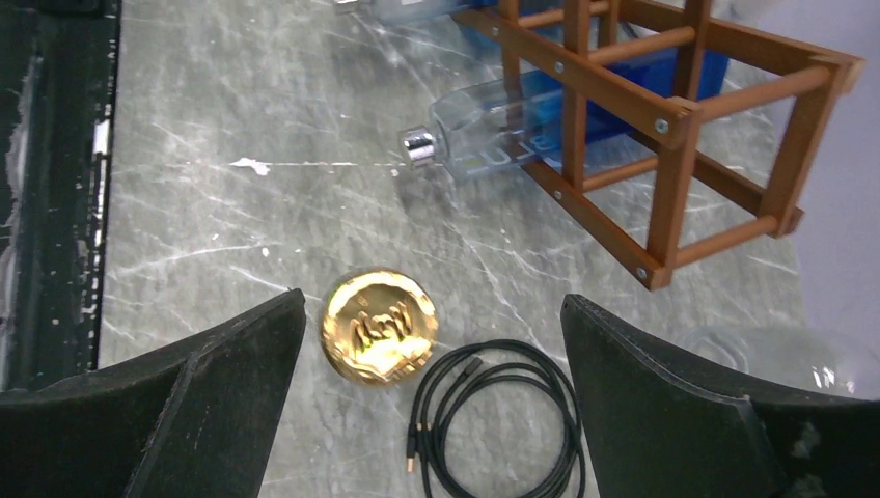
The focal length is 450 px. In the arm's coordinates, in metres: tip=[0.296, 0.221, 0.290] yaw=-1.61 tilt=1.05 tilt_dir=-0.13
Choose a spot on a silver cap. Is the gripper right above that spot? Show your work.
Silver cap: at (416, 139)
Going straight down, the gripper lands at: (393, 317)
Gap right in the image ~ 0.011 m
Gap up in the image ~ 0.142 m
Image right, in the arm's axes = (cos(yaw), sin(yaw)) = (cos(-1.61), sin(-1.61)) = (-0.039, -0.999)
Image up, in the arm's axes = (-sin(yaw), cos(yaw)) = (0.999, -0.039)
Move = gap right * image right + gap up * image up = 0.011 * (-0.039, -0.999) + 0.142 * (0.999, -0.039) = (0.141, -0.017) m
Target = tip + move = (0.296, 0.221) + (0.141, -0.017) = (0.437, 0.204) m
Length of the move = sqrt(0.141**2 + (-0.017)**2) = 0.142 m
Lined up (within 0.02 m)? 0.142 >= 0.02, so no
